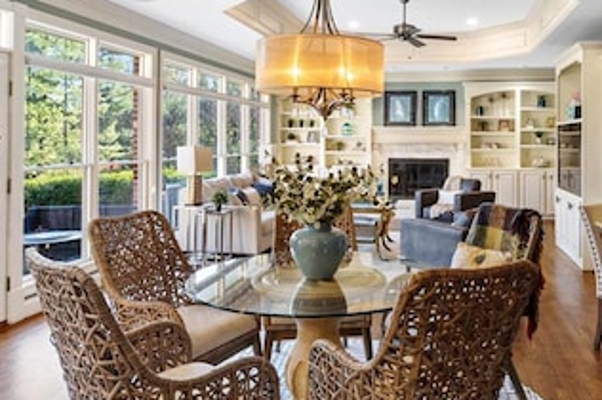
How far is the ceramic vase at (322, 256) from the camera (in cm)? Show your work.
Edge pixels: (288, 246), (348, 246)
Actual span ≈ 27.8 cm
Span in pixels = 348 - 288 = 60 px
Focal length ≈ 550 px
Distance from the camera = focal length · actual span / span in pixels = 550 · 27.8 / 60 = 254.8 cm
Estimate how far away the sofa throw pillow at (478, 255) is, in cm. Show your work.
Edge pixels: (452, 256), (513, 258)
Actual span ≈ 29.1 cm
Span in pixels = √((513 - 452)² + (258 - 256)²) = 61 px
Distance from the camera = focal length · actual span / span in pixels = 550 · 29.1 / 61 = 262.4 cm
